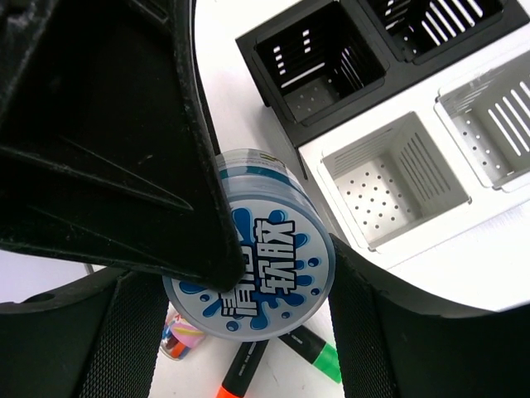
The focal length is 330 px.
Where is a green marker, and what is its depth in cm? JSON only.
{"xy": [320, 354], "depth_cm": 32.9}
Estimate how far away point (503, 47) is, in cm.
22.6
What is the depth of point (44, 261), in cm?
41.9
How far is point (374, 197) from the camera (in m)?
0.328
